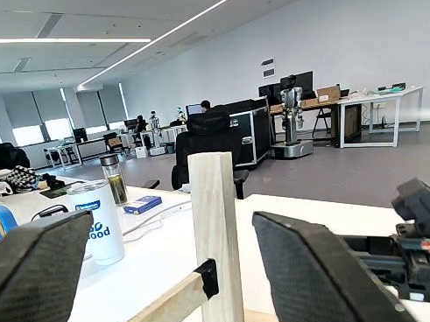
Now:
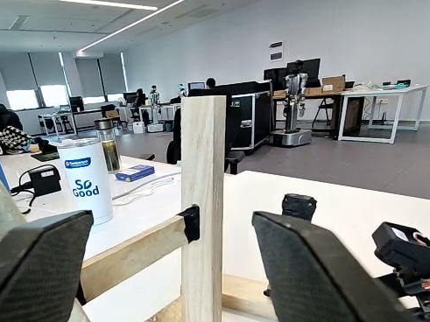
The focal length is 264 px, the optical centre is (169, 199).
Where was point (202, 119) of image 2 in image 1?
[210, 177]
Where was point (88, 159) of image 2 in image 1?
[98, 202]
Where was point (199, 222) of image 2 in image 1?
[216, 277]
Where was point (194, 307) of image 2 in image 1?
out of view
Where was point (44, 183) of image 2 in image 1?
hidden
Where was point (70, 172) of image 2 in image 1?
hidden
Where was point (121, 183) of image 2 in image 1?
[130, 216]
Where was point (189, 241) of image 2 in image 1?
[209, 297]
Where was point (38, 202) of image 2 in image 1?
hidden
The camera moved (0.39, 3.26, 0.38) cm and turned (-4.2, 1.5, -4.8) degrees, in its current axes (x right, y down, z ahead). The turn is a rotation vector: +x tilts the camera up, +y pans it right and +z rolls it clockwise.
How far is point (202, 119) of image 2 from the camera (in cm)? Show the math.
Same point in image 1: (210, 177)
Lens distortion: small
With the camera's turn undone = (210, 177) rotated by (4.2, -1.5, 4.8) degrees = (206, 161)
Disparity in y = 161 − 119 = 42 px
Pixels from centre = 161 − 199 = -38 px
Depth = (focal length × move down − pixels from centre × move ahead) ÷ disparity = (264 × 3.26 − (-38) × 0.38) ÷ 42 = (860.64 − (-14.44)) ÷ 42 = 875.08 ÷ 42 = 20.8 cm
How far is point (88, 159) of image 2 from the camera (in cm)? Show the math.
Same point in image 1: (98, 202)
Lens distortion: small
With the camera's turn undone = (98, 202) rotated by (4.2, -1.5, 4.8) degrees = (91, 176)
Disparity in y = 176 − 159 = 17 px
Pixels from centre = 176 − 199 = -23 px
Depth = (focal length × move down − pixels from centre × move ahead) ÷ disparity = (264 × 3.26 − (-23) × 0.38) ÷ 17 = (860.64 − (-8.74)) ÷ 17 = 869.38 ÷ 17 = 51.1 cm
